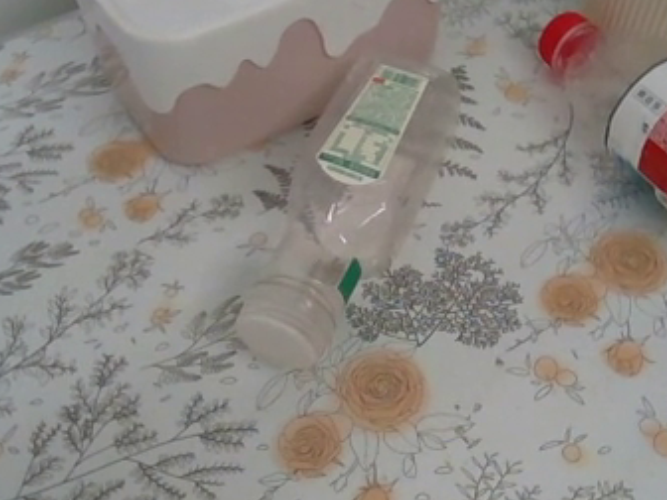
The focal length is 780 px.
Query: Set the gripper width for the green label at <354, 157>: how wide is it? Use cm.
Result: about 2.8 centimetres
